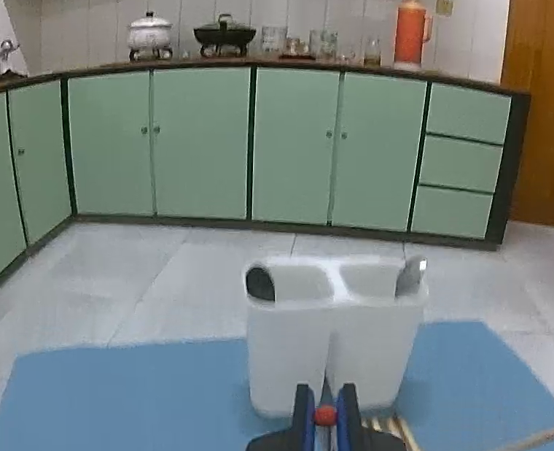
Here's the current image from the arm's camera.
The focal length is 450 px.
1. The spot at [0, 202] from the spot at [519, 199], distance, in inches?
About 103.8 in apart.
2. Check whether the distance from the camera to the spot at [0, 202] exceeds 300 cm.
No.
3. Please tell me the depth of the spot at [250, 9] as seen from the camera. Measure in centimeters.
That's 218.4 cm.
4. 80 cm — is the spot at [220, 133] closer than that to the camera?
No.
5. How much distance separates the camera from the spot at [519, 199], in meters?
Close to 2.366 m.
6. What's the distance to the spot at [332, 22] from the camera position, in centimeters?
Maybe 216.4 cm.
